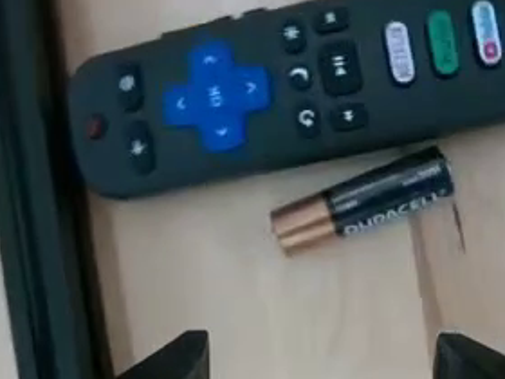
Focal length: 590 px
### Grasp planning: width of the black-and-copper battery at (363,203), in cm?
~1.3 cm

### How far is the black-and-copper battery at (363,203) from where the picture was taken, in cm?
~15.1 cm

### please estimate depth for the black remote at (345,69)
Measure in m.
~0.143 m

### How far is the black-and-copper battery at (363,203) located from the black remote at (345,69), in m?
~0.034 m

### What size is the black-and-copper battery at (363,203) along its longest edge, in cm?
~4.8 cm

